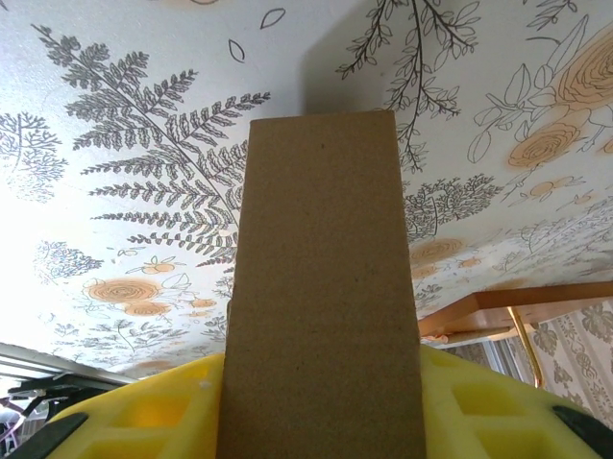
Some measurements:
Of pixel column 12, row 147 and the box at column 321, row 287, the shallower in depth is the box at column 321, row 287.
The photo places pixel column 253, row 262 at a depth of 8.4 cm.
Of the pair pixel column 550, row 43 and pixel column 478, row 115, the one farther out is pixel column 478, row 115.
